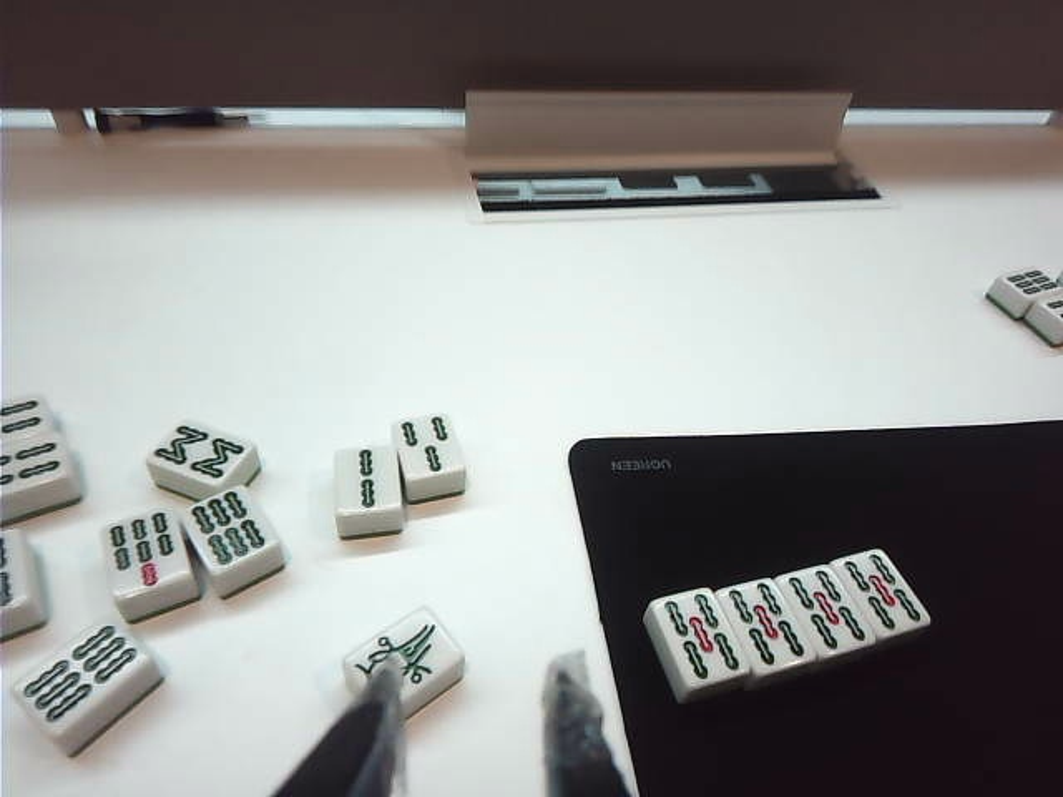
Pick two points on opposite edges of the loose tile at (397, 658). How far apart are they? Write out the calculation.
True span ≈ 3.7 cm
Edges: (380, 632), (428, 704)
Apparent span = √((428 − 380)² + (704 − 632)²) = 87 px
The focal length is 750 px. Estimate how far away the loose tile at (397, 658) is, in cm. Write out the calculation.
Depth = focal length × true span ÷ apparent span = 750 × 3.7 ÷ 87 = 31.9 cm
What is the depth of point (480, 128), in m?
0.658
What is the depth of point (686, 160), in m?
0.717
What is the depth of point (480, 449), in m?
0.440
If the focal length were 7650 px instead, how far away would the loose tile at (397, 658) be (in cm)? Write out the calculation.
Depth = focal length × true span ÷ apparent span = 7650 × 3.7 ÷ 87 = 325.3 cm
